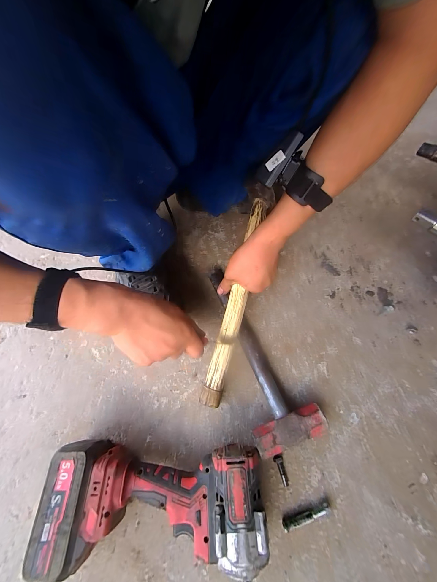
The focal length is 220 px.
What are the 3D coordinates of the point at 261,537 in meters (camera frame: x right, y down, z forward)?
(0.047, 0.273, 0.245)

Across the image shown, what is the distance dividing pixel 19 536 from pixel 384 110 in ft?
2.184

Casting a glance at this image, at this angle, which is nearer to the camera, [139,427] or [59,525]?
[59,525]

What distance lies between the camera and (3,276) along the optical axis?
0.217 m

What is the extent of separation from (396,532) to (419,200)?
2.092ft

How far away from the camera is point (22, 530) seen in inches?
11.99

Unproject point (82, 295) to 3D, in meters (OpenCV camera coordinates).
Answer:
(-0.148, 0.005, 0.240)

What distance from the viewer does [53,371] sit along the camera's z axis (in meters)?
0.398

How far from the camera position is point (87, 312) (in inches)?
9.61

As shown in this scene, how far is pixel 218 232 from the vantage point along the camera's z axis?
0.530 metres

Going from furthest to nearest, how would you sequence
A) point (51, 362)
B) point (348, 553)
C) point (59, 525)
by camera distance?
point (51, 362) > point (348, 553) > point (59, 525)

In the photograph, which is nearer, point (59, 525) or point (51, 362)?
point (59, 525)

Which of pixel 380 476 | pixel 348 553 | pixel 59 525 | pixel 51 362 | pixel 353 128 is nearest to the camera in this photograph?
pixel 353 128

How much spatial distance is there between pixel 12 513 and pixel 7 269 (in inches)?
14.06

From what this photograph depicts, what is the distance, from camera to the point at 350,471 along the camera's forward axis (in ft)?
1.041

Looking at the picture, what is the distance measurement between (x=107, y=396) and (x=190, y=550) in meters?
0.237

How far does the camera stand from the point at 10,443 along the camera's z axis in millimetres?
349

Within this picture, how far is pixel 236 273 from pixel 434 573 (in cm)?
44.8

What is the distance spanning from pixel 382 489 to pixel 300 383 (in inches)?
6.40

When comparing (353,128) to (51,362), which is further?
(51,362)

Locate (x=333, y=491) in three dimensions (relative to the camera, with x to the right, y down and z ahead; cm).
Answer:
(16.1, 28.0, 30.9)

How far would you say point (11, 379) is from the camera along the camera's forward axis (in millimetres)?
397

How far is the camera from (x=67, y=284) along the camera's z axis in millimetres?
238
